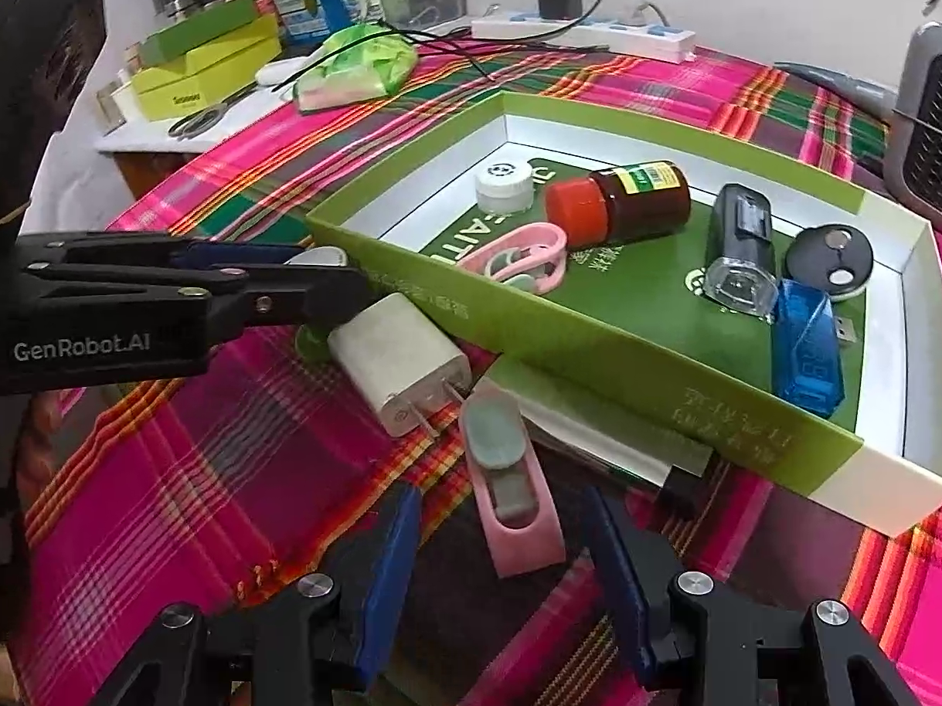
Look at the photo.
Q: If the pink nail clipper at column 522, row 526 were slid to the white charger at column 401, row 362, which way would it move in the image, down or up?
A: up
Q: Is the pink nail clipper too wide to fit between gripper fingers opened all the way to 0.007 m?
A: yep
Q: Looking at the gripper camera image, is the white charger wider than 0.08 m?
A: nope
